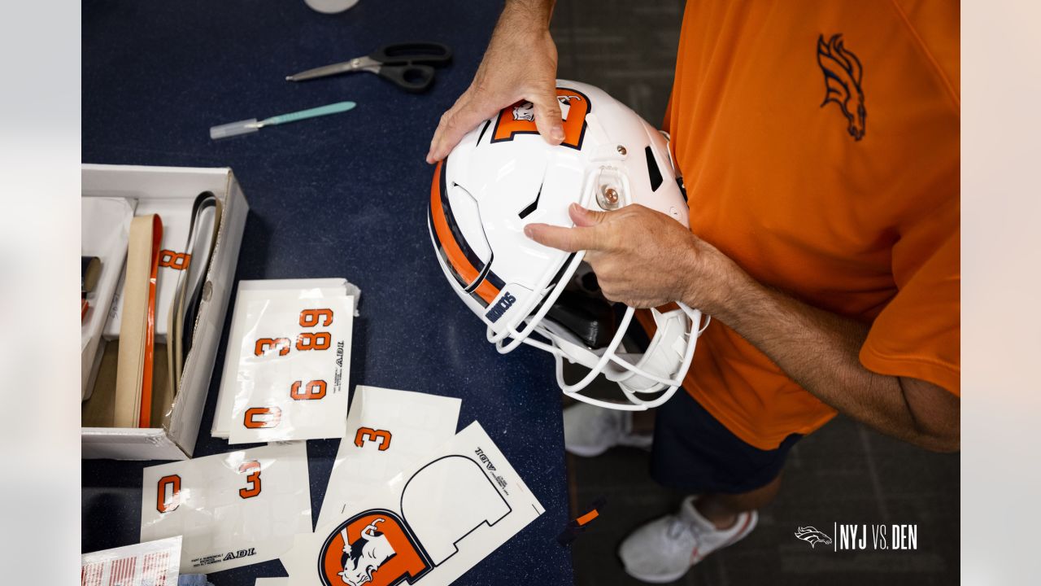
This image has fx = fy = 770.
* **physical length of the scissors at (391, 66):** 209 millimeters
* **the white football helmet at (543, 273) width estimate:** 238 millimeters
* **the white sneaker at (677, 544) width across:** 101 millimeters
